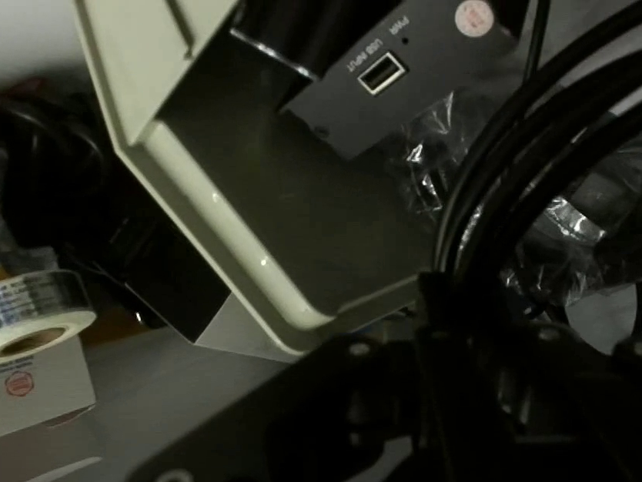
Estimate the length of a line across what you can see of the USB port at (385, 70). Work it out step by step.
Actual span ≈ 1.5 cm
Endpoints: (364, 88), (400, 59)
Span in pixels = sqrt((400 - 364)^2 + (88 - 59)^2) = 46 px
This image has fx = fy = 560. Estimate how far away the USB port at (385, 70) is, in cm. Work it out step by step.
Depth = focal length * actual span / span in pixels = 560 * 1.5 / 46 = 18.3 cm
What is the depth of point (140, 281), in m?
0.333
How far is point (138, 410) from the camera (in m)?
0.373
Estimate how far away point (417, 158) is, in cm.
23.8
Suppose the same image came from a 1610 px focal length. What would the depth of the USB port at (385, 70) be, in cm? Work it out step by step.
Depth = focal length * actual span / span in pixels = 1610 * 1.5 / 46 = 52.5 cm
